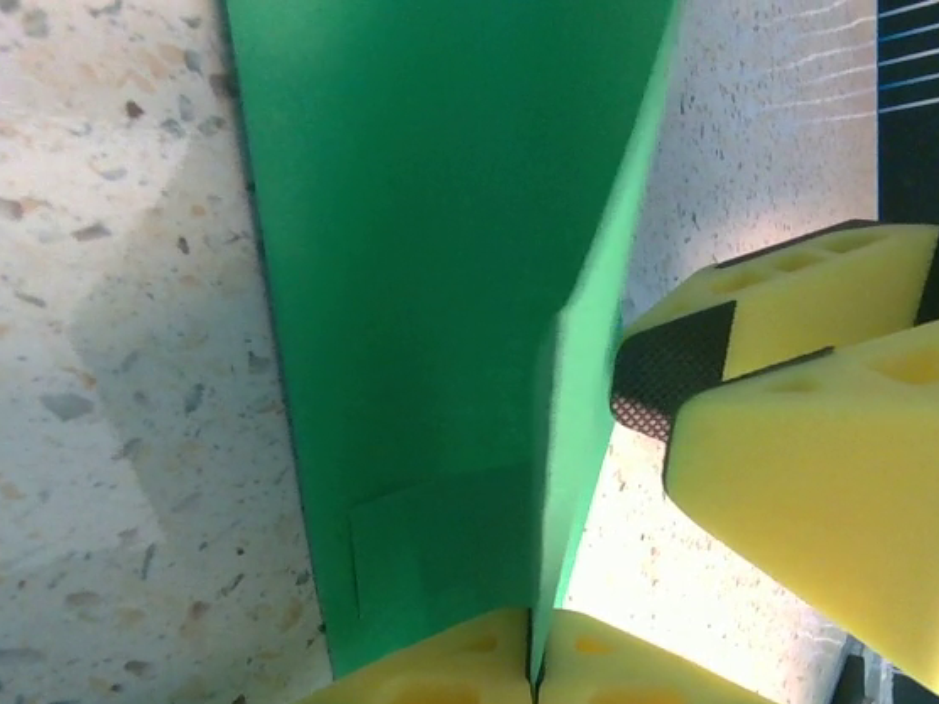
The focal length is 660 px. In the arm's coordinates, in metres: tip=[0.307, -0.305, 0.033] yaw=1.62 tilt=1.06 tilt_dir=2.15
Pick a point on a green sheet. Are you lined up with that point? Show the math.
Green sheet: pixel (411, 181)
Spot straight below the gripper: (427, 617)
Gap right in the picture ≈ -0.006 m
Gap up in the picture ≈ 0.067 m
Picture right, in the arm's axes = (cos(yaw), sin(yaw)) = (cos(1.62), sin(1.62)) = (-0.049, 0.999)
Picture up, in the arm's axes = (-sin(yaw), cos(yaw)) = (-0.999, -0.049)
Move = gap right · picture right + gap up · picture up = -0.006 · (-0.049, 0.999) + 0.067 · (-0.999, -0.049) = (-0.067, -0.009) m
Target = tip + move = (0.307, -0.305) + (-0.067, -0.009) = (0.240, -0.314) m
Length of the move = √((-0.067)² + (-0.009)²) = 0.068 m
Lined up (within 0.02 m)? 0.068 ≥ 0.02, so no
